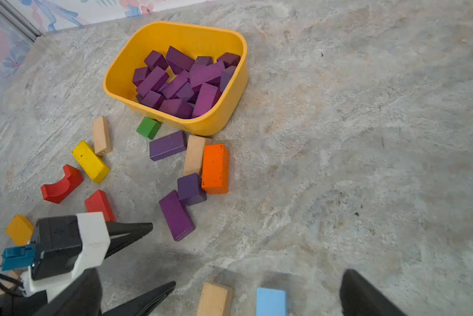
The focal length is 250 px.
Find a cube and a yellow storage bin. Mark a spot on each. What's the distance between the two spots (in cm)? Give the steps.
Cube: at (190, 188), depth ≈ 35.3 cm
Yellow storage bin: at (217, 122), depth ≈ 37.5 cm
Gap in the image plane ≈ 9.8 cm
Depth gap = 37.5 − 35.3 = 2.2 cm
Total distance = √(gap in the image plane² + depth gap²) = √(9.8² + 2.2²) = 10.0 cm
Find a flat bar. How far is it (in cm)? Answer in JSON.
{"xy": [177, 215], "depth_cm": 35.9}
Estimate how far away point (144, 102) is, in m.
0.454
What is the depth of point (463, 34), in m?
0.361
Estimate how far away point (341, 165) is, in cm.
33.3
